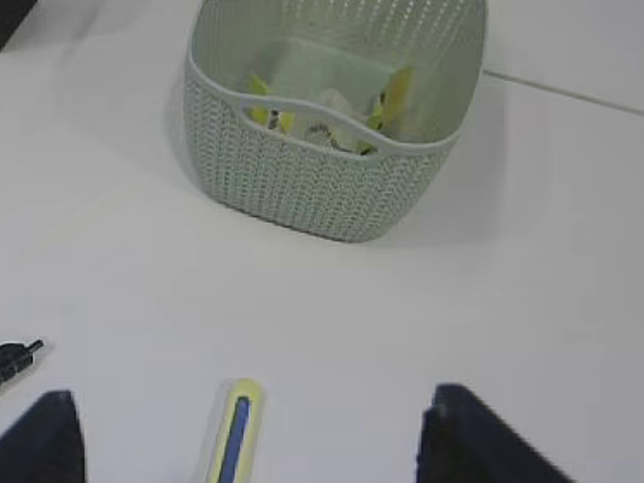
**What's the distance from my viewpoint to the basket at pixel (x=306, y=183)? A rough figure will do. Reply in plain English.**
17in, roughly.

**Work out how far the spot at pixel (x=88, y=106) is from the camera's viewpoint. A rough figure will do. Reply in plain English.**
20in or so.

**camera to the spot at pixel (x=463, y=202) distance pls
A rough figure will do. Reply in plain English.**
The depth is 21in.

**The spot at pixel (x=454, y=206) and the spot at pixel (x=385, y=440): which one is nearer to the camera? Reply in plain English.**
The spot at pixel (x=385, y=440) is nearer.

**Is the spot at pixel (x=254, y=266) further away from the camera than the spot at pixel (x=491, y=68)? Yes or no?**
no

